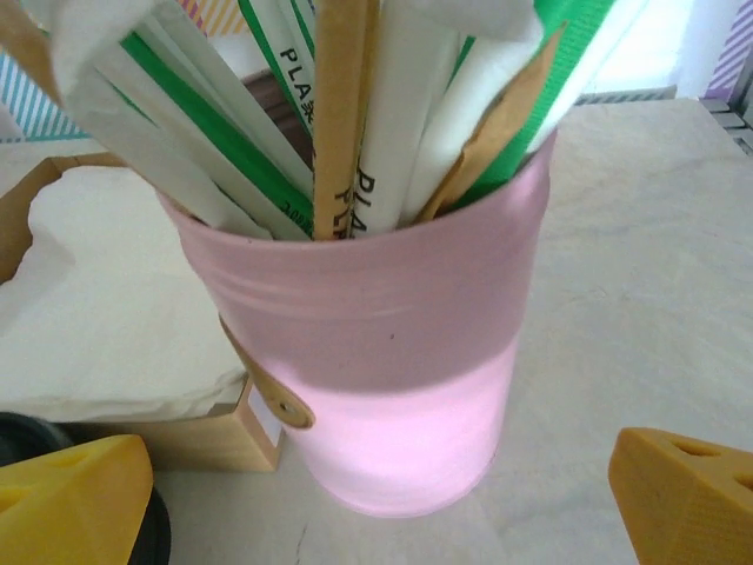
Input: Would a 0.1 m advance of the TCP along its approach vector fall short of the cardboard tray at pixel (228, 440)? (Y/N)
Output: N
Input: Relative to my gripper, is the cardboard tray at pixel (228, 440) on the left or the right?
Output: left
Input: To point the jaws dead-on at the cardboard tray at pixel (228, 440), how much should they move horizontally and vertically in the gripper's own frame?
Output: left 0.062 m; down 0.072 m
